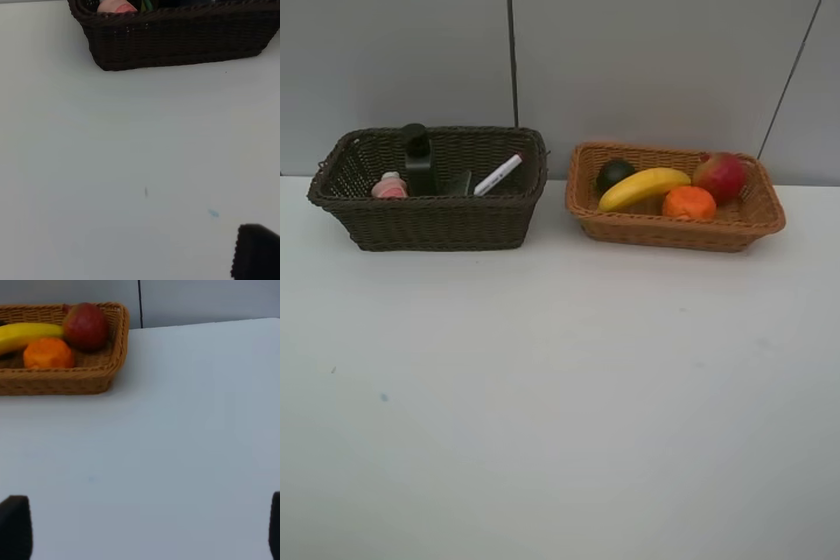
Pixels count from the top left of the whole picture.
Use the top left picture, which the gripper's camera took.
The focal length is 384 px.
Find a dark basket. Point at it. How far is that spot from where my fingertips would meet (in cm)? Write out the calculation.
Where the fingertips would meet: pixel (103, 238), depth ≈ 12.4 cm
Dark basket: pixel (184, 38), depth ≈ 46.8 cm
Ahead = object depth - fingertip depth = 46.8 - 12.4 = 34.4 cm
Right of the fingertips ≈ 10.8 cm
Down from the fingertips ≈ -15.9 cm
Distance = sqrt(ahead^2 + right^2 + down^2) = sqrt(34.4^2 + 10.8^2 + (-15.9)^2) = 39.4 cm
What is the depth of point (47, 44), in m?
0.561
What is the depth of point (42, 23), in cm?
59.2
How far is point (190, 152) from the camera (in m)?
0.438
